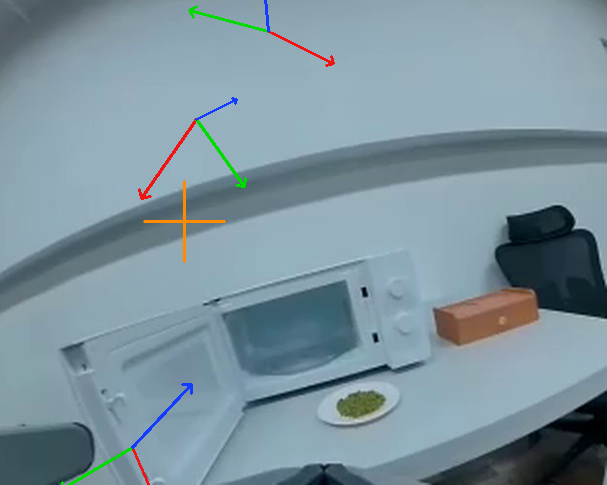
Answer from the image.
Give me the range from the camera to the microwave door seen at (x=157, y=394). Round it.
approximately 0.3 metres
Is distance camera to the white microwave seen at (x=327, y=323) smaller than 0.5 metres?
no
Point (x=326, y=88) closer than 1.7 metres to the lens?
yes
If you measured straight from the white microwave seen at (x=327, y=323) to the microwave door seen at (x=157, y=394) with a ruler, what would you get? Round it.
approximately 0.6 metres
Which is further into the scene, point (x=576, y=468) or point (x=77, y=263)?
point (x=77, y=263)
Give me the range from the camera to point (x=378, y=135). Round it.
approximately 1.2 metres
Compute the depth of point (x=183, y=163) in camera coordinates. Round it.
approximately 1.2 metres
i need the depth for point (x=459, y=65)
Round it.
approximately 1.3 metres
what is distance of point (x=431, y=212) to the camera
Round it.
approximately 1.3 metres
